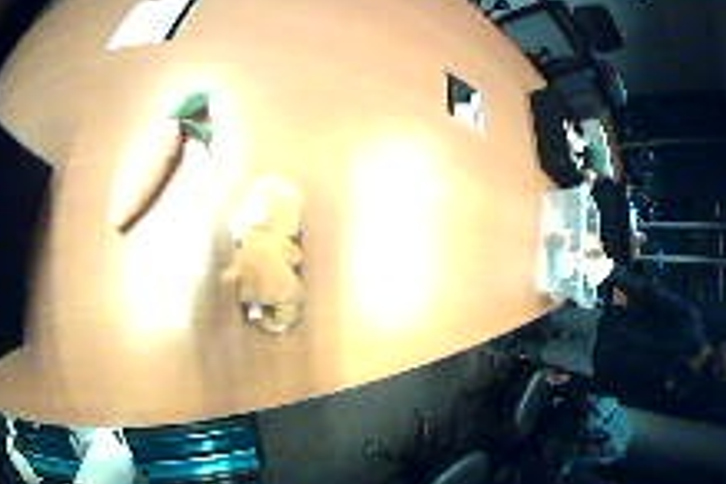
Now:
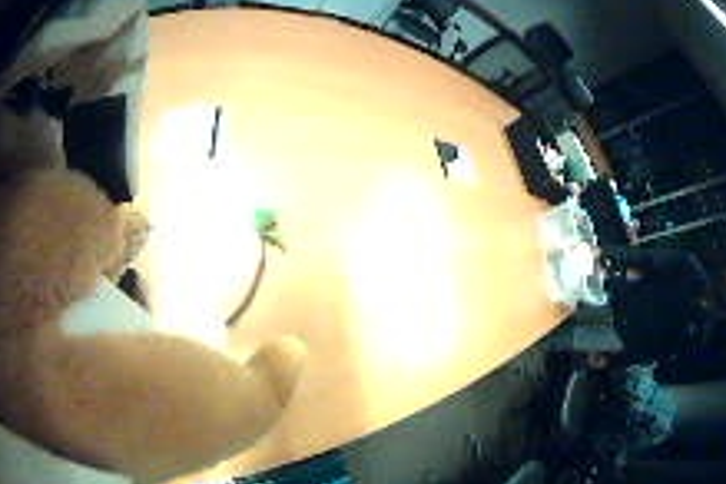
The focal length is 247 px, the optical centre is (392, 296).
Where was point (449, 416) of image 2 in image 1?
[400, 386]
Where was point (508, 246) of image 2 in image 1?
[505, 215]
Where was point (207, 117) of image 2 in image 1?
[178, 0]
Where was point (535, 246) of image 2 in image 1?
[534, 225]
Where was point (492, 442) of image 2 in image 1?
[441, 420]
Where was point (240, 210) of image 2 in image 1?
[178, 100]
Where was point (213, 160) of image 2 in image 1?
[167, 43]
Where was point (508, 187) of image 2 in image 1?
[520, 153]
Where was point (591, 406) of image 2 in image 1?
[548, 406]
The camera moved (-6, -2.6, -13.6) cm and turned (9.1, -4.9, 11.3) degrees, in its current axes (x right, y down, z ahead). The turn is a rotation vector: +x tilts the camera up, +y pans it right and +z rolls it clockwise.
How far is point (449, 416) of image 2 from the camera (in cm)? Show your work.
Match in image 1: (400, 386)
Lens distortion: too large to triangulate
Depth by eye ≈ 152.3 cm
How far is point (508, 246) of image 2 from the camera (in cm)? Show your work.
Match in image 1: (505, 215)
Lens distortion: too large to triangulate
Depth by eye ≈ 85.4 cm
